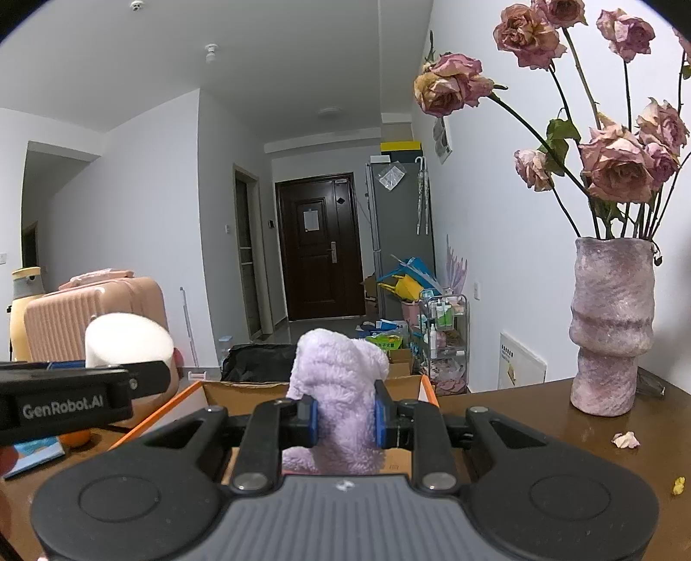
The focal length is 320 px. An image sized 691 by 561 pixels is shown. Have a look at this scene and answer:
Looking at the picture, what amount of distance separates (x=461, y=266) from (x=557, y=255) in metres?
1.148

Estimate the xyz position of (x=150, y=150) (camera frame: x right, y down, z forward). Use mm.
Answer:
(-1857, -1535, 2361)

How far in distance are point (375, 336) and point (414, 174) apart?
4.951ft

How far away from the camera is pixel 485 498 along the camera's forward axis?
0.158 feet

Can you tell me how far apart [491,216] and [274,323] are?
3.466 metres

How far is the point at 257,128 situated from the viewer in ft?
11.630

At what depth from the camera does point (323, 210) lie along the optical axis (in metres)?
4.541

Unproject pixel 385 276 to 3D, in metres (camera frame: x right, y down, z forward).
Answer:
(0.336, -0.304, 2.754)

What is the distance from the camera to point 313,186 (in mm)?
4472

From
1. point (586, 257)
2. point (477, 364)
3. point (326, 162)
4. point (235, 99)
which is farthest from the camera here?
point (326, 162)

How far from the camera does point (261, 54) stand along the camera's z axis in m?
1.923

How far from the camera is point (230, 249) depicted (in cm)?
313.4

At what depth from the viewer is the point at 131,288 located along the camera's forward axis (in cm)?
41.3

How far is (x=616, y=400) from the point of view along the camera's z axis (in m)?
0.307

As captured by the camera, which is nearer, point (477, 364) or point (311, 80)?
point (477, 364)

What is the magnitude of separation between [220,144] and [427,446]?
348.6 cm

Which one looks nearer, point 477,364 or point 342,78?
point 477,364

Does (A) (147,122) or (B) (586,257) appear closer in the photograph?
(B) (586,257)

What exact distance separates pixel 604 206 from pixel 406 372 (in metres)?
1.797

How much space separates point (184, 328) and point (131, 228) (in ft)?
3.692

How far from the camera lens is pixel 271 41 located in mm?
1769

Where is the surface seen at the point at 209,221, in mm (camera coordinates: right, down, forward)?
(-1244, -821, 2668)

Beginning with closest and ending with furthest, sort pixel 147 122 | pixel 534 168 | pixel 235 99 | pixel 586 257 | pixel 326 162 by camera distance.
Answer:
1. pixel 586 257
2. pixel 534 168
3. pixel 147 122
4. pixel 235 99
5. pixel 326 162
